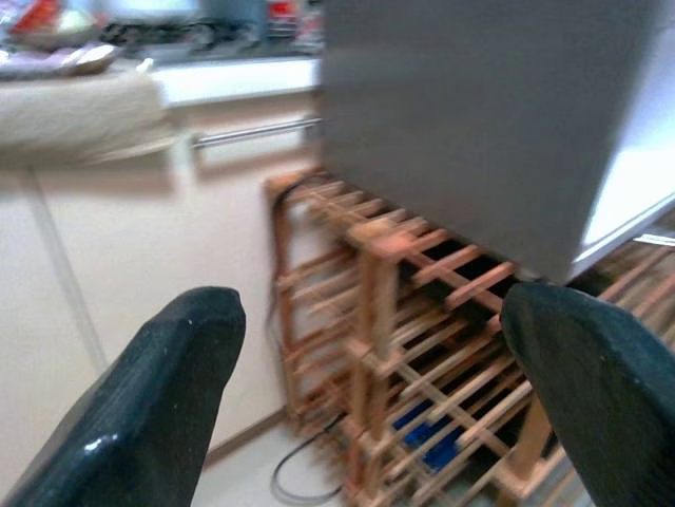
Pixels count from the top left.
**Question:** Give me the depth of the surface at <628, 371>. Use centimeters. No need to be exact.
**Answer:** 6 cm

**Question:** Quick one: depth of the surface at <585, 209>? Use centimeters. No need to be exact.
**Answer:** 39 cm

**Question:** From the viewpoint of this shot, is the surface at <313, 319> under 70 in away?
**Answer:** yes

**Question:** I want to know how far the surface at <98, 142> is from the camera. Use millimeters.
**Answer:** 490 mm

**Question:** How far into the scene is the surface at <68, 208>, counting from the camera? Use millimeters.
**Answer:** 524 mm

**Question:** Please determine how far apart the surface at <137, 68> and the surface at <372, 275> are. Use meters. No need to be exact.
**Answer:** 0.38 m

